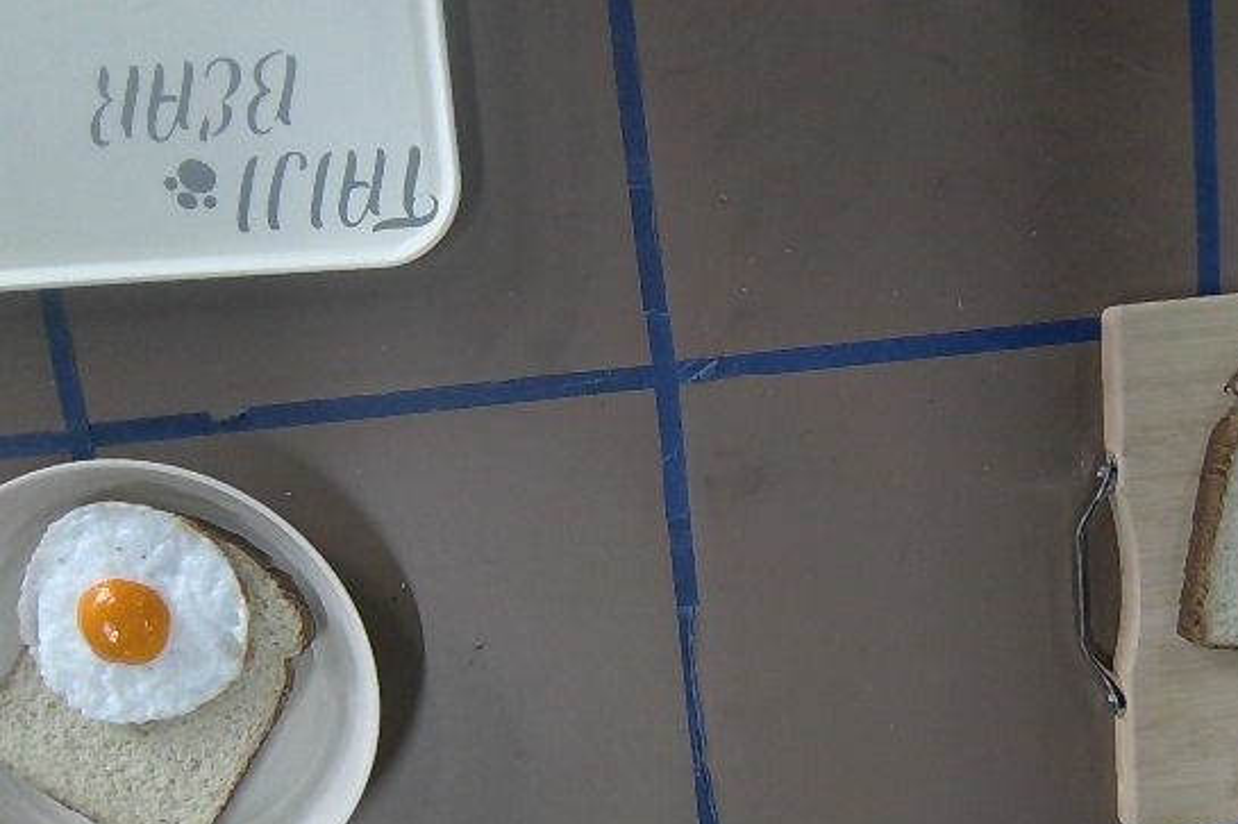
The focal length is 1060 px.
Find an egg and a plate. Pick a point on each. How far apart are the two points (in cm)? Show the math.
Egg: at (132, 604), depth ≈ 42.3 cm
Plate: at (300, 791), depth ≈ 46.2 cm
Difference across the image ≈ 9.9 cm
Depth difference = 46.2 − 42.3 = 3.9 cm
Straight-line distance = √(difference across the image² + depth difference²) = √(9.9² + 3.9²) = 10.6 cm
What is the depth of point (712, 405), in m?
0.453
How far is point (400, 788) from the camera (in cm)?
47.5
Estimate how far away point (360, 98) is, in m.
0.423
